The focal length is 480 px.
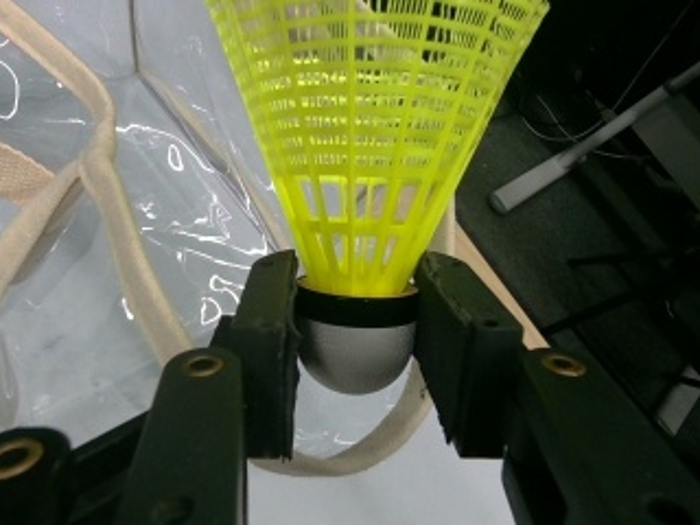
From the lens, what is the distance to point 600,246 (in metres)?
1.525

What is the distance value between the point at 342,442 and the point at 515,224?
4.050 ft

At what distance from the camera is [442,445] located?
32.9 centimetres

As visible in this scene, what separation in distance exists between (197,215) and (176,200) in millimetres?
18

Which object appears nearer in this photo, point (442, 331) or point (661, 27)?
point (442, 331)

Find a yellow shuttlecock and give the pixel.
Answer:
[368, 165]

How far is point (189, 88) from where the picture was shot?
35.2 cm

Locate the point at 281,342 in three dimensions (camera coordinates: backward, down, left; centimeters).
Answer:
(-7.2, 1.2, 1.1)

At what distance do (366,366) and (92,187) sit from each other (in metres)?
0.083

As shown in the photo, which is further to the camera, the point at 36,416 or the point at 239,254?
the point at 239,254

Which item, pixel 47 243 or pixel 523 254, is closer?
pixel 47 243

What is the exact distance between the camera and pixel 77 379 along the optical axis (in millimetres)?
253

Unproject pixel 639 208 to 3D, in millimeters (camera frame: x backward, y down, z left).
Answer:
(-1686, -183, -983)

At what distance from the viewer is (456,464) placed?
32.8 cm

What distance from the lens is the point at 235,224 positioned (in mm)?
329

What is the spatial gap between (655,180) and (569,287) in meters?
0.668

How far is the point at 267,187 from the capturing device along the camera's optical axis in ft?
1.140

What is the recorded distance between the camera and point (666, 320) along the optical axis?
0.935m
